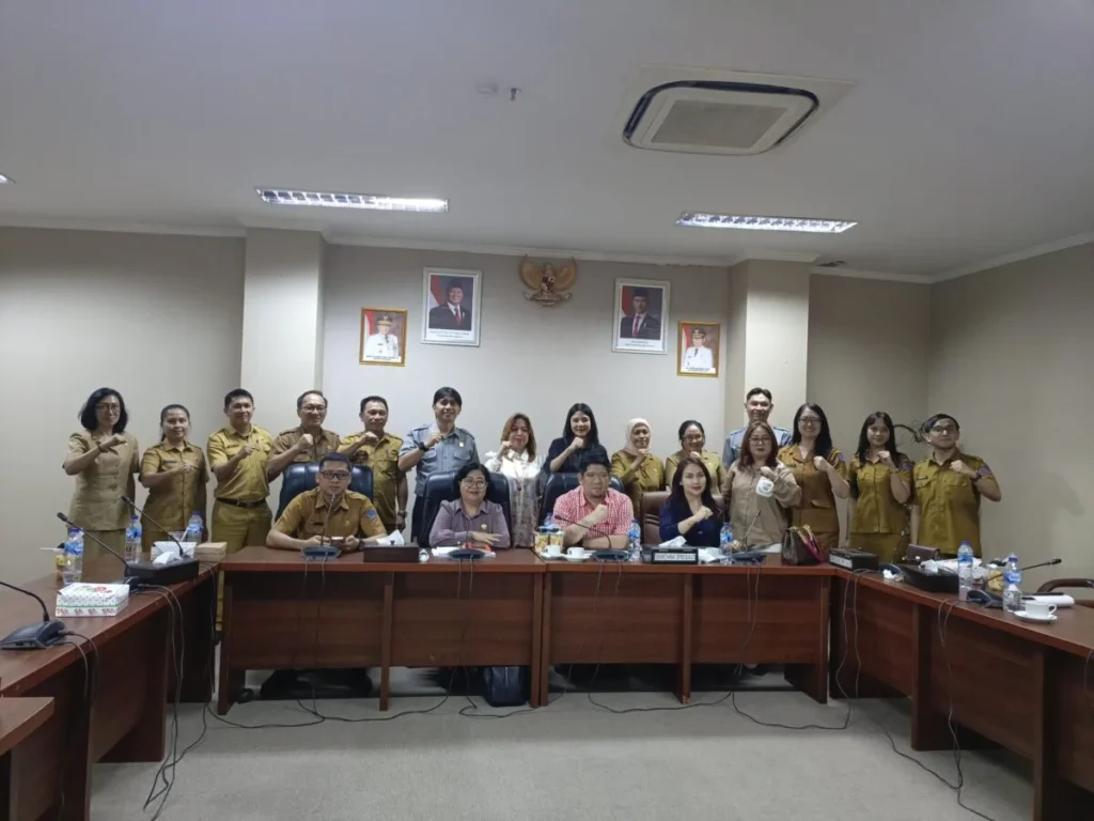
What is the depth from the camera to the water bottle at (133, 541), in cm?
388.4
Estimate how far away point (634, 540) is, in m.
4.36
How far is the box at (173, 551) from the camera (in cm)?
401.2
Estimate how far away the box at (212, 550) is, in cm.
411.2
